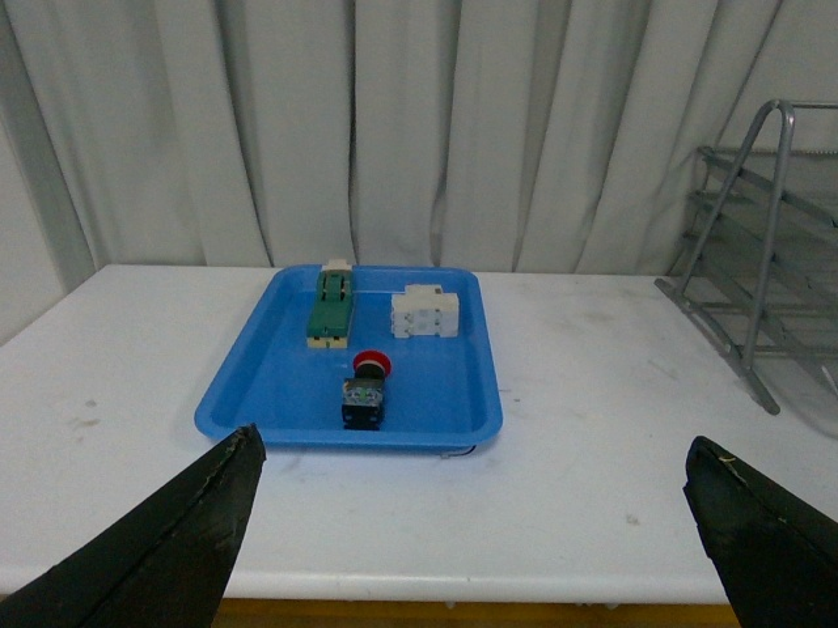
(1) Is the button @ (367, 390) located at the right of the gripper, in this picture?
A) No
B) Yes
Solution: A)
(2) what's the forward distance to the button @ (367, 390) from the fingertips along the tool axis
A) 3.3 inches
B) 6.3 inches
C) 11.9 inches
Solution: C)
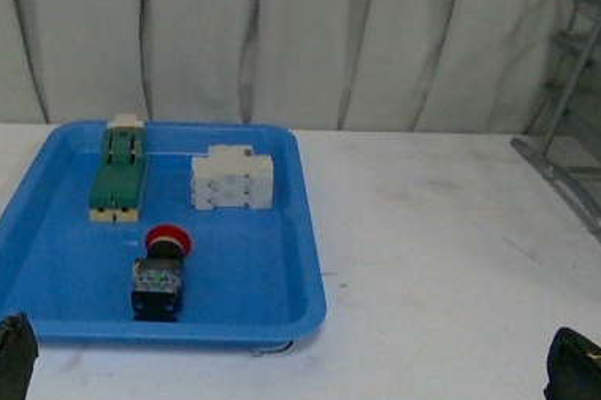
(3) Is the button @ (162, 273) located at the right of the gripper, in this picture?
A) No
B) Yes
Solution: A)
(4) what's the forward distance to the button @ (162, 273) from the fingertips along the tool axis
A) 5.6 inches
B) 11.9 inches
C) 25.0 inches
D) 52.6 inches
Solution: B)
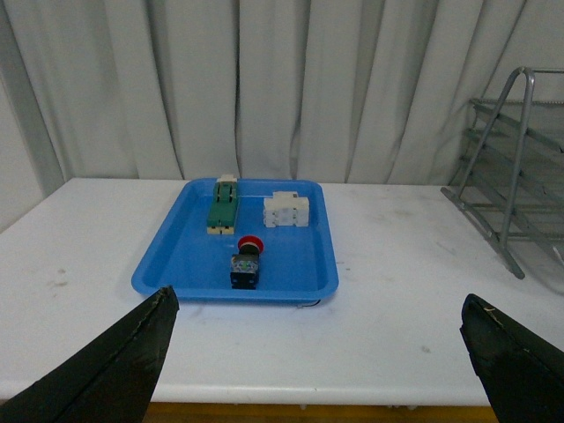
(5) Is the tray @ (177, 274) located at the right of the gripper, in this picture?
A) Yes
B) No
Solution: B)
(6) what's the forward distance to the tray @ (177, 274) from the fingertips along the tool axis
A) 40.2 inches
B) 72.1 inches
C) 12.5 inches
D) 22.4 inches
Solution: C)
